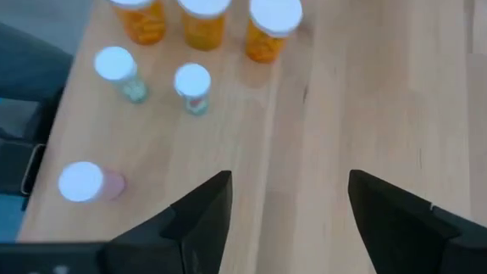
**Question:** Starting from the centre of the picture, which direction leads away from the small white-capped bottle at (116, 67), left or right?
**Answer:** right

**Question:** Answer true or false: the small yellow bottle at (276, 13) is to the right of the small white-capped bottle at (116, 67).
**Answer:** true

